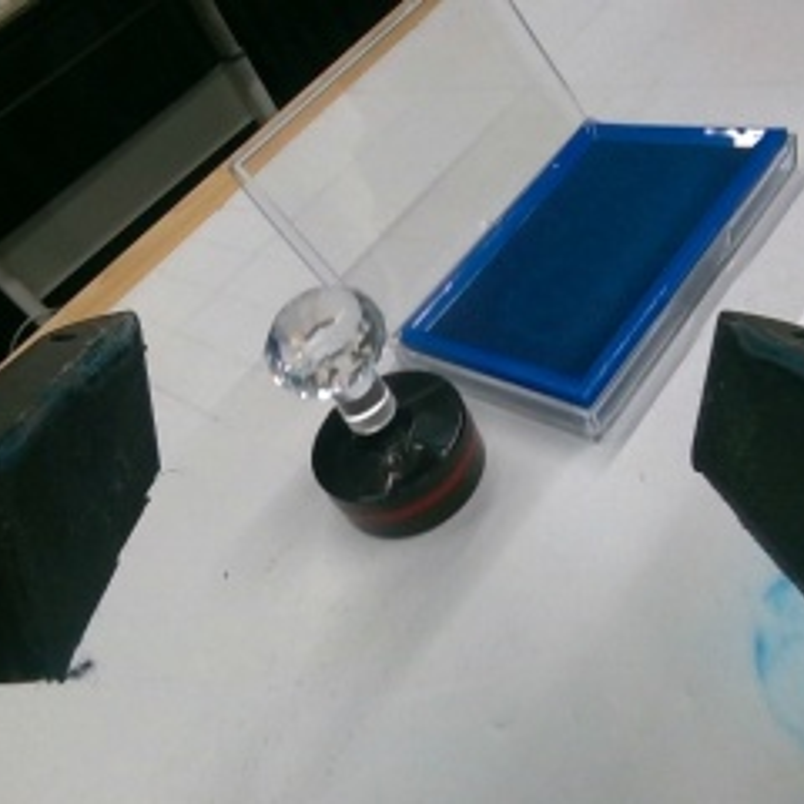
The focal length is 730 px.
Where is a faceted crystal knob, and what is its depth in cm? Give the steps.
Pixel: (326, 329)
Edge pixels: (271, 370), (377, 356)
Size in pixels = sqrt((377 - 271)^2 + (370 - 356)^2) = 107 px
Real size: about 2.9 cm
Depth = focal length * real size / size in pixels = 730 * 2.9 / 107 = 19.8 cm
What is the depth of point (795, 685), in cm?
15.7
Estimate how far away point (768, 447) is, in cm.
9.0
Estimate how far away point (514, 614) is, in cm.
19.5
